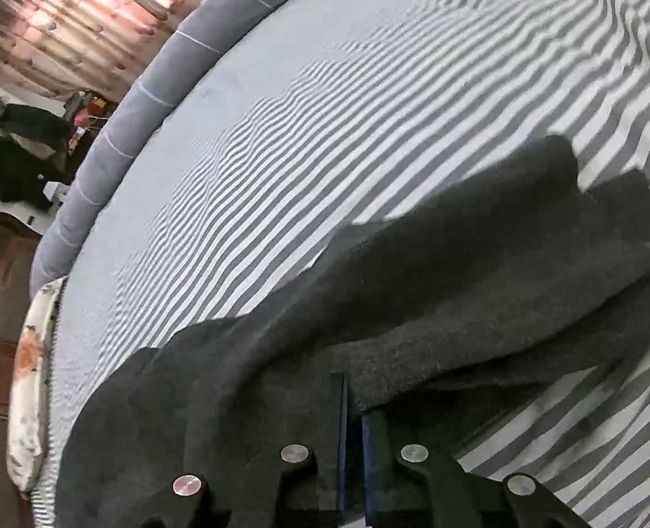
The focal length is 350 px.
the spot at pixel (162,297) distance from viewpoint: 36.9 cm
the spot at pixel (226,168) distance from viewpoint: 39.9 cm
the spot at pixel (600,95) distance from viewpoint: 15.4 cm
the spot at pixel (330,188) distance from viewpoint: 26.1 cm
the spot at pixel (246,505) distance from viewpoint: 5.8 cm
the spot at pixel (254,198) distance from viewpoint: 32.2 cm
